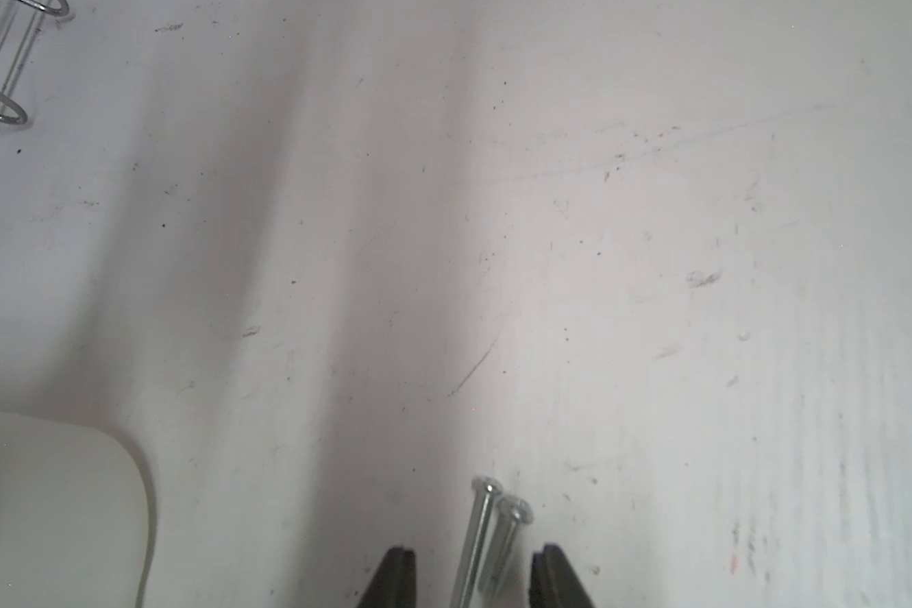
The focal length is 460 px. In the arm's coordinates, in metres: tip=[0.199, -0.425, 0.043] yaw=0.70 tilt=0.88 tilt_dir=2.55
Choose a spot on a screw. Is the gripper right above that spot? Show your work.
Screw: pixel (488, 489)
Going straight down, the gripper lands at: (512, 544)
Error right in the image ≈ -0.005 m
Error up in the image ≈ 0.014 m
Image right, in the arm's axes = (cos(yaw), sin(yaw)) = (cos(0.70), sin(0.70)) = (0.765, 0.644)
Image up, in the arm's axes = (-sin(yaw), cos(yaw)) = (-0.644, 0.765)
Move = error right * image right + error up * image up = -0.005 * (0.765, 0.644) + 0.014 * (-0.644, 0.765) = (-0.013, 0.007) m
New position = tip + move = (0.199, -0.425) + (-0.013, 0.007) = (0.186, -0.418) m
Length of the move = sqrt((-0.013)^2 + 0.007^2) = 0.015 m
Lined up (within 0.02 m)? 0.015 < 0.02, so yes
